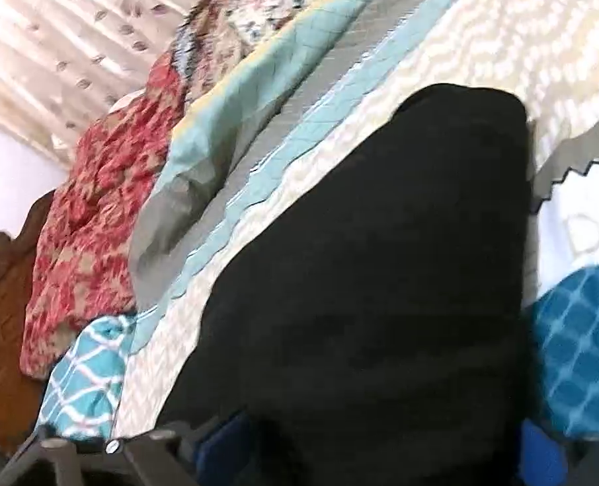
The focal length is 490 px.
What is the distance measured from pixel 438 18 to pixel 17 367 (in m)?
1.167

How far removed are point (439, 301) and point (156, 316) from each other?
787mm

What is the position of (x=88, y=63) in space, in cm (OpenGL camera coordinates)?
(-69.8, 58.8, -142.3)

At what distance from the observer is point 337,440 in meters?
0.122

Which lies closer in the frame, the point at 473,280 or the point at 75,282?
the point at 473,280

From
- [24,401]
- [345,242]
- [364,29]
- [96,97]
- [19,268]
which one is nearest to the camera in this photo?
[345,242]

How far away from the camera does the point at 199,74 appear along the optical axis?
0.942m

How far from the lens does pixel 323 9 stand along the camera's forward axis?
609mm

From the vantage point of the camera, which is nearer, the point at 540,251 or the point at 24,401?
the point at 540,251

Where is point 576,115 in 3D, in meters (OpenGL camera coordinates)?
(0.120, 0.060, -0.189)

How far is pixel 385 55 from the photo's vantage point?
48.0 cm

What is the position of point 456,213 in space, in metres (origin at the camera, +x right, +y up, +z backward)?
(0.050, 0.010, -0.154)

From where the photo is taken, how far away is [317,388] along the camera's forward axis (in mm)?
130

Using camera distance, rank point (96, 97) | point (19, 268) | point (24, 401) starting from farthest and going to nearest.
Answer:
point (96, 97) > point (19, 268) > point (24, 401)

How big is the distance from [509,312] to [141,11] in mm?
1468

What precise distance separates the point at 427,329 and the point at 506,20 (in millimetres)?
257

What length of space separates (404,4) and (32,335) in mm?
1079

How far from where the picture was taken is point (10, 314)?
1.145 meters

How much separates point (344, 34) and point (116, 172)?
761mm

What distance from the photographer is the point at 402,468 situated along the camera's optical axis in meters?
0.114

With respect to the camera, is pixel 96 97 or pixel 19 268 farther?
pixel 96 97

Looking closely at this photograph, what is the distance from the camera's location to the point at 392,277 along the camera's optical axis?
0.144 m

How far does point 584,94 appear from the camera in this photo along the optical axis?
189 millimetres
